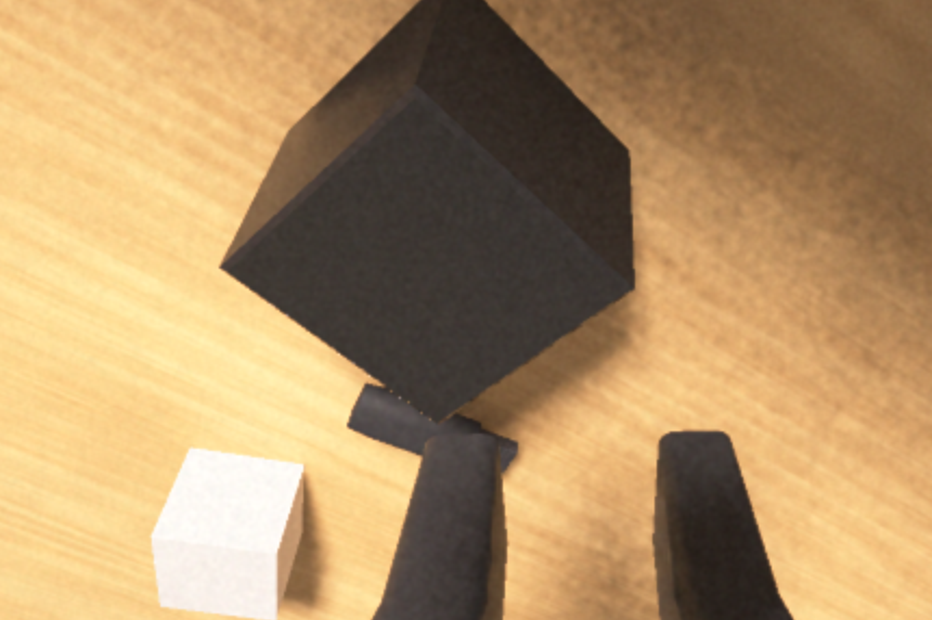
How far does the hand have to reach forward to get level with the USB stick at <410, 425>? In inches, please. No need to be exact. About 4 inches.
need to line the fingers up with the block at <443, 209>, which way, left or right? The block at <443, 209>? left.
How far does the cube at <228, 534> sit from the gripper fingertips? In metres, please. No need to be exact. approx 0.18 metres
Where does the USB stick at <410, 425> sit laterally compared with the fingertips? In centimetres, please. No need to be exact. Estimate: 5 centimetres to the left.
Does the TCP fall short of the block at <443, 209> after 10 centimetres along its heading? No
